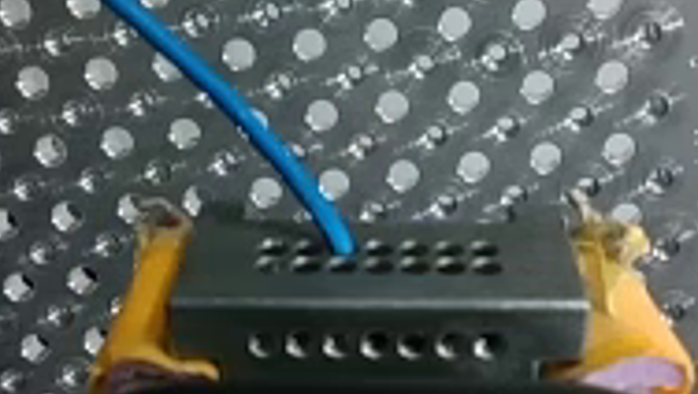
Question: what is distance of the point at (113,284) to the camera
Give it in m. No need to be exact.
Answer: about 0.34 m

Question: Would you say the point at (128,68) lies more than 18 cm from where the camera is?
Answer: yes

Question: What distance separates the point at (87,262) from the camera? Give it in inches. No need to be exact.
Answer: about 13 in

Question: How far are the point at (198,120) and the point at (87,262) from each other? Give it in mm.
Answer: about 57 mm

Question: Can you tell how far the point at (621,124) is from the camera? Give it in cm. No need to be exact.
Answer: about 33 cm

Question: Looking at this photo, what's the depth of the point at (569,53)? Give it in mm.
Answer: about 323 mm

